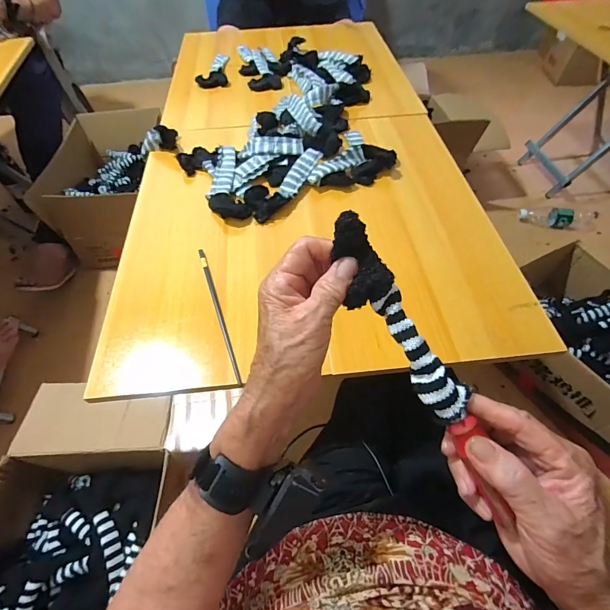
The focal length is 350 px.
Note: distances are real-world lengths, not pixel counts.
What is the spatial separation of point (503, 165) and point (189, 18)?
1630 millimetres

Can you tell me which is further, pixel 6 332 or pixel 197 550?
pixel 6 332

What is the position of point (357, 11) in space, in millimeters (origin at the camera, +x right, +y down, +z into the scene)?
(196, -1101, 1329)

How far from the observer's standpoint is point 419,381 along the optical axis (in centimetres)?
25.2

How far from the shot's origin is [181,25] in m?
1.722

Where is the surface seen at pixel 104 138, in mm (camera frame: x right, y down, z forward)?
(-772, -640, 1361)

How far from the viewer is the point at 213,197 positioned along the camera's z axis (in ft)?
1.993

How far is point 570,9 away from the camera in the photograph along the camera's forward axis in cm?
112.0

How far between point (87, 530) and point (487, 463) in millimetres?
639

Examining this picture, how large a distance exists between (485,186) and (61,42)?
2288 mm

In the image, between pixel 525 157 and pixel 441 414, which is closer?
pixel 441 414

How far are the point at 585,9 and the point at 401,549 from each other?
5.112 feet

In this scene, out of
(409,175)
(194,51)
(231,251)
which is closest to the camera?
(231,251)

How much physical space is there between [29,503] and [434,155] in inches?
40.67

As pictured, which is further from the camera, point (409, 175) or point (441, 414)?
point (409, 175)

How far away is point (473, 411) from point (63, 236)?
1.280 metres

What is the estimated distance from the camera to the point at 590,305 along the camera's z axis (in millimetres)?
883

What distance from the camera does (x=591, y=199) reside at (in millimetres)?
1321

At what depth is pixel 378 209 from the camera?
2.000ft

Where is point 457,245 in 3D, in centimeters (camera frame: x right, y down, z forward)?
(23.8, -9.3, 55.2)

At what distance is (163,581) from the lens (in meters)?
0.249

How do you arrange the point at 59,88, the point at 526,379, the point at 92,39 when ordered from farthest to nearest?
the point at 92,39, the point at 59,88, the point at 526,379

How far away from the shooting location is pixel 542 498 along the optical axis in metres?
0.214
